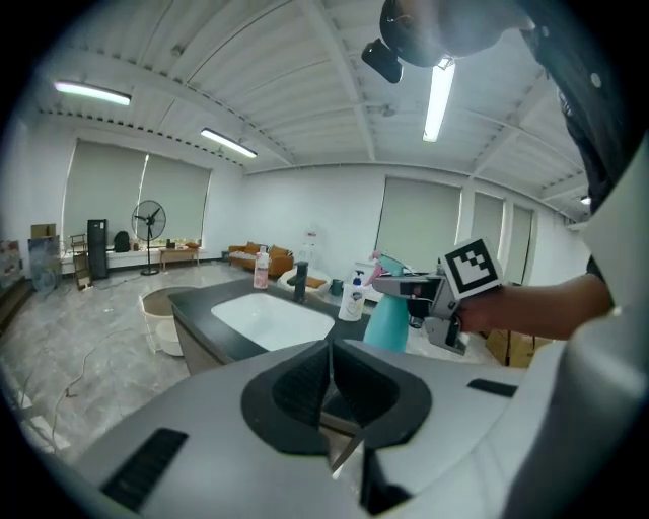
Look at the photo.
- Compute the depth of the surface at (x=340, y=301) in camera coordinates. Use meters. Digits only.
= 2.731
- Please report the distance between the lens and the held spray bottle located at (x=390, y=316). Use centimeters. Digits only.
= 23.2
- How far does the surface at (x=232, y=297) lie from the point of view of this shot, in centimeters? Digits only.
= 62.3
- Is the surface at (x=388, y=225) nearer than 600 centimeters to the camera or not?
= yes
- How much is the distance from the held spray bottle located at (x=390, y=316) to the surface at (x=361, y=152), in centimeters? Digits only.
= 330.7
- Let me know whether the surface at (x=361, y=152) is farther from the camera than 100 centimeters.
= yes
